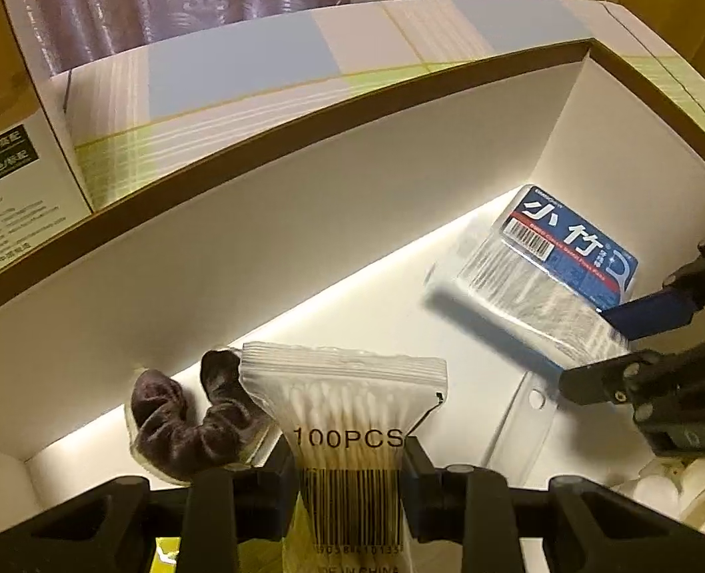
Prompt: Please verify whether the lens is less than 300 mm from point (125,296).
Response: Yes

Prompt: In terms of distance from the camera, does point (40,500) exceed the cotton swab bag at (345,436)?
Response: Yes

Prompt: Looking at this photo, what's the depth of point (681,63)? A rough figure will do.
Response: Approx. 445 mm

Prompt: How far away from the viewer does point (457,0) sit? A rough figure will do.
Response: Approx. 442 mm

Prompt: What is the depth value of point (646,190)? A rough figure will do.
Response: Approx. 227 mm

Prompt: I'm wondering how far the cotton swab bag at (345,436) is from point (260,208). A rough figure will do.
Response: Approx. 84 mm

